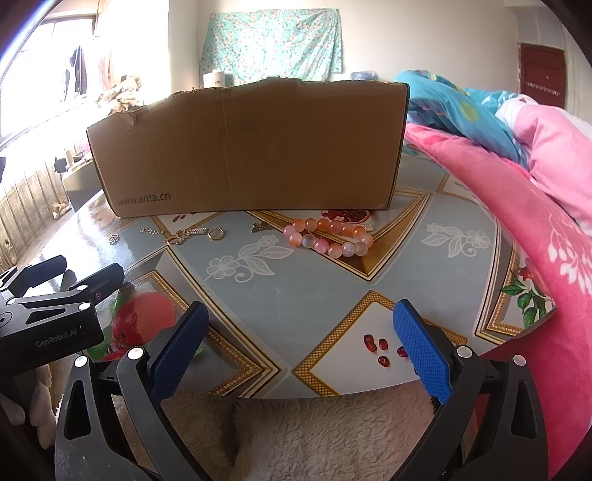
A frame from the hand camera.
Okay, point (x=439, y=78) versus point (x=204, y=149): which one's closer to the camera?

point (x=204, y=149)

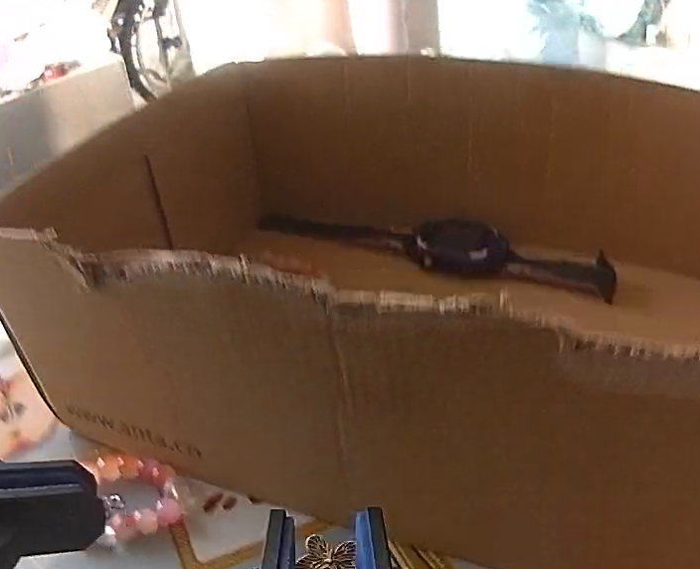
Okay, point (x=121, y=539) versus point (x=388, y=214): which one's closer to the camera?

point (x=121, y=539)

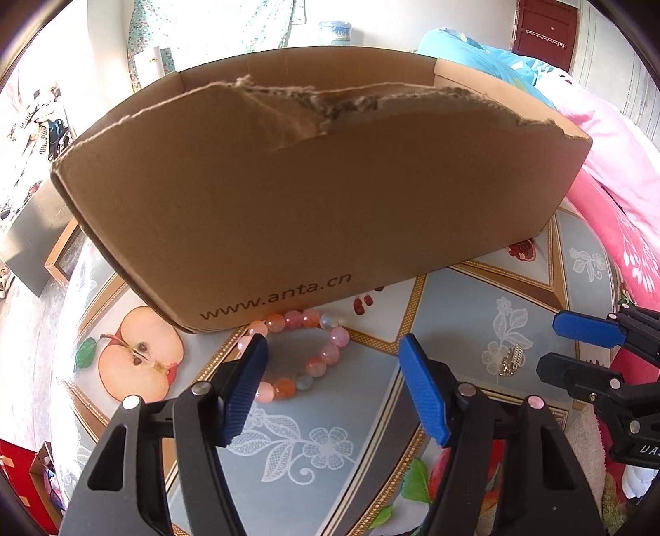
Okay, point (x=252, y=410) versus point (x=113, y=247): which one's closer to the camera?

point (x=113, y=247)

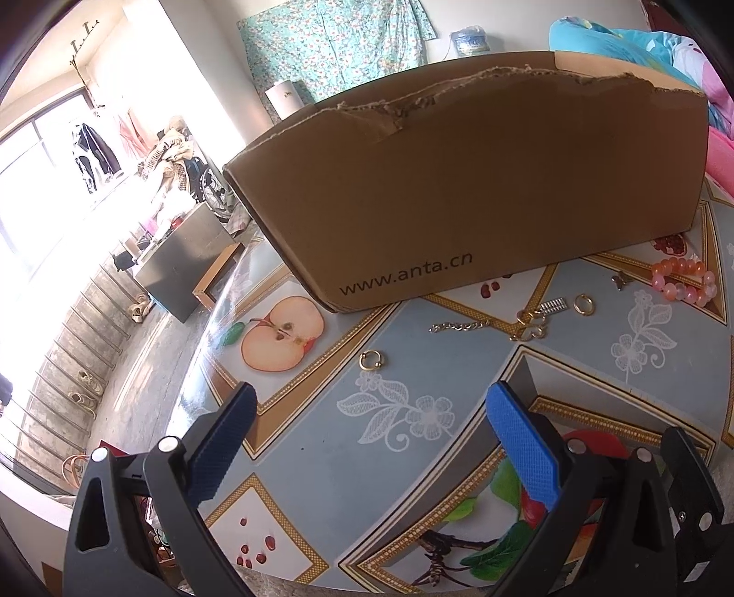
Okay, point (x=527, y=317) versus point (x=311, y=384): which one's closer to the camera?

point (x=527, y=317)

